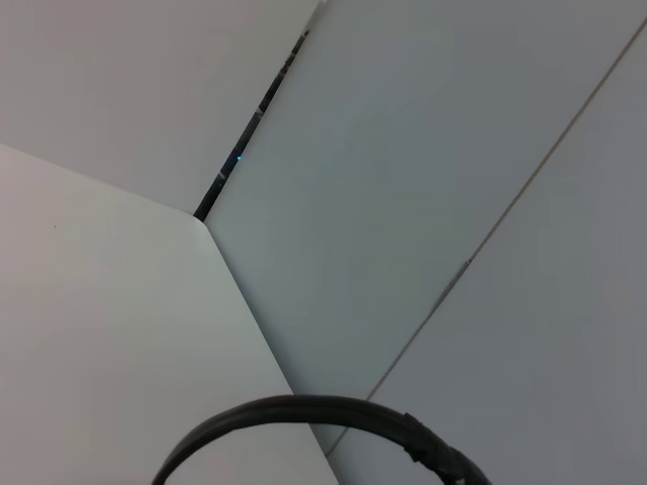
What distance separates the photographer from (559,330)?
419 mm

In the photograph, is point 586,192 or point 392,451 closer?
point 586,192

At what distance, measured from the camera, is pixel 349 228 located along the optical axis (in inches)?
23.75

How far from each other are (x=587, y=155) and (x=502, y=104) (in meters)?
0.093

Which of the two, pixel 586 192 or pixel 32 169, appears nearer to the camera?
pixel 586 192

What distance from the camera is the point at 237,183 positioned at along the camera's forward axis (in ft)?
2.595

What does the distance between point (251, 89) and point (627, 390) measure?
0.543 meters

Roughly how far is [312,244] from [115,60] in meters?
0.295

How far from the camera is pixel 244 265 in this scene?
28.54 inches

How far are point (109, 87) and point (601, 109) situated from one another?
507mm

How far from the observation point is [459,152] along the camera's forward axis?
524 millimetres

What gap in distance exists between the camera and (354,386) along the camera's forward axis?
545mm

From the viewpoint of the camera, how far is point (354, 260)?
23.11 inches

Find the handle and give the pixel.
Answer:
(304,412)

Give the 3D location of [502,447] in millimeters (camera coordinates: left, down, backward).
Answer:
(-120, 141, -428)

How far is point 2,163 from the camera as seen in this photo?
2.092 feet

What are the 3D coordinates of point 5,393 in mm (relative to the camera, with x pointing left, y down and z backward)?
(200, 93, -381)

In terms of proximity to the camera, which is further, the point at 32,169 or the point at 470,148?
the point at 32,169
